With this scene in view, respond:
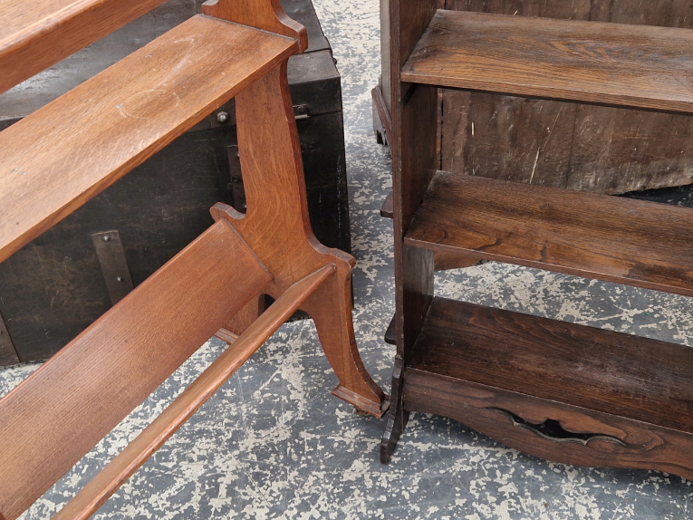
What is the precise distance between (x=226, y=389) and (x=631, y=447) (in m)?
0.85

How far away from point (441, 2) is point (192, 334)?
0.82 meters

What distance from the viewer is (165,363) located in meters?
1.52

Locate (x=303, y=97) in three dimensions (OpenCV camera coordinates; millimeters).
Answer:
(-89, -327, 1744)

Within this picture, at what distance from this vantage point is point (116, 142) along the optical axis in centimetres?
119

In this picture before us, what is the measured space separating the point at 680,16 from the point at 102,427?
56.8 inches

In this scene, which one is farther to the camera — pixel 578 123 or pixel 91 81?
pixel 578 123

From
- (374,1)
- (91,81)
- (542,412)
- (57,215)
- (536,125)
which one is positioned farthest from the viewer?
(374,1)

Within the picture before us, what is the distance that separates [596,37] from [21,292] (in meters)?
1.26

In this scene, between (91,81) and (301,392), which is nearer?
(91,81)

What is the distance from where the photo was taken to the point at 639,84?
1254 millimetres

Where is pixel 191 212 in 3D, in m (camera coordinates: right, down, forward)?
(-0.33, -0.10, 1.85)

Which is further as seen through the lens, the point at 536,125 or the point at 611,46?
the point at 536,125

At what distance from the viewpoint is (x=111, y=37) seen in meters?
1.85

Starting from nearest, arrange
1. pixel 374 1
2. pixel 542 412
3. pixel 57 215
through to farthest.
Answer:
1. pixel 57 215
2. pixel 542 412
3. pixel 374 1

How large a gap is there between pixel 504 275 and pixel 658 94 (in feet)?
3.13

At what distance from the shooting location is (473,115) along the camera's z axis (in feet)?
6.45

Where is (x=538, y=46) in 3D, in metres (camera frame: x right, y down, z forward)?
(0.29, -0.33, 1.35)

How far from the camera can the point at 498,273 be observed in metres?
2.16

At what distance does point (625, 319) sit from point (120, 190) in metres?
1.17

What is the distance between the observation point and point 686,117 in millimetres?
2116

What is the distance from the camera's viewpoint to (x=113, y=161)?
3.77 feet

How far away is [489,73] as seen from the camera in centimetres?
129
